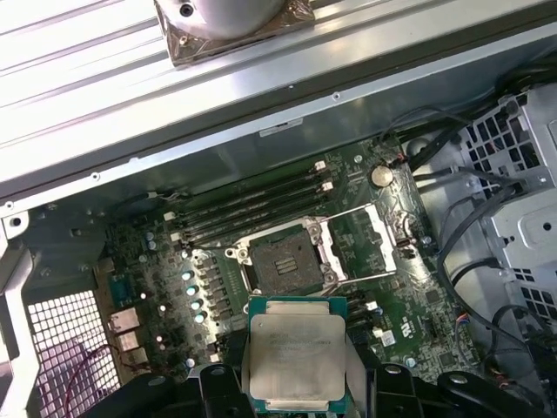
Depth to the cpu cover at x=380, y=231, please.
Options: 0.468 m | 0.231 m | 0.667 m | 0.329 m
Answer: 0.329 m
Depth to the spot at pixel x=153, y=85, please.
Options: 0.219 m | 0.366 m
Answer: 0.366 m
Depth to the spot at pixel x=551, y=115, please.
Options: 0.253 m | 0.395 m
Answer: 0.253 m
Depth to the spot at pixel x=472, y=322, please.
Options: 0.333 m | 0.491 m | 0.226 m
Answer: 0.333 m
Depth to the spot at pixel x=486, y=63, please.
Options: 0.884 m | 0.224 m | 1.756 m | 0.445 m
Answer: 0.224 m
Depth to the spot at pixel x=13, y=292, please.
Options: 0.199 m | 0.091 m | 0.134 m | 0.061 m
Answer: 0.199 m
